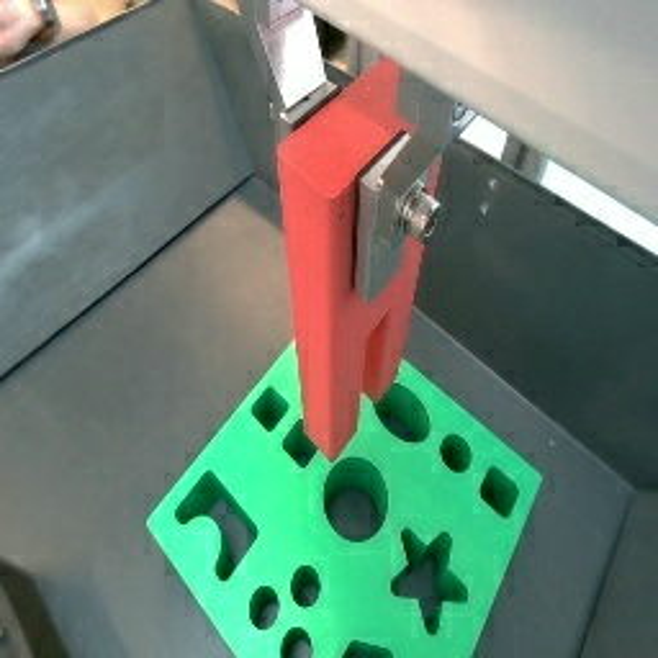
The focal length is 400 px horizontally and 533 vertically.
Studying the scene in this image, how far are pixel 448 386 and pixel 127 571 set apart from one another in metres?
0.331

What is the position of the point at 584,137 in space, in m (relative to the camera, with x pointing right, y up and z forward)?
(0.042, 0.023, 0.063)

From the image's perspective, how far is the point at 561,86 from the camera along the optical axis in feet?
0.203

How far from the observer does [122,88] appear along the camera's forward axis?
1.570 ft

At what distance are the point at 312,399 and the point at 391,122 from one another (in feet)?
0.361

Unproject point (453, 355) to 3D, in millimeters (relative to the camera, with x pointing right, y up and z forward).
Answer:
(146, -23, 443)

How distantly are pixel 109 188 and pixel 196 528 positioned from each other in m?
0.335

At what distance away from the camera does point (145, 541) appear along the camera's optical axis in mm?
352

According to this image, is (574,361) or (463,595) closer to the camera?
(463,595)

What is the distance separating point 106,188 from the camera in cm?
47.6

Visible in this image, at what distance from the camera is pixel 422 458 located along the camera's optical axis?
334 mm

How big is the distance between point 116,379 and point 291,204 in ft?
1.243

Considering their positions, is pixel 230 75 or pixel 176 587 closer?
pixel 176 587

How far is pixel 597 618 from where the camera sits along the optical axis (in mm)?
314

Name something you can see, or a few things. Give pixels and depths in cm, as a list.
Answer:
- green board (258, 505): 31.8 cm
- block (330, 284): 13.3 cm

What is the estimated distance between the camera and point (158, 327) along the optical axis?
461 mm

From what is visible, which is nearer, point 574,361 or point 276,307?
point 574,361

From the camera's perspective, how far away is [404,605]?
283 millimetres
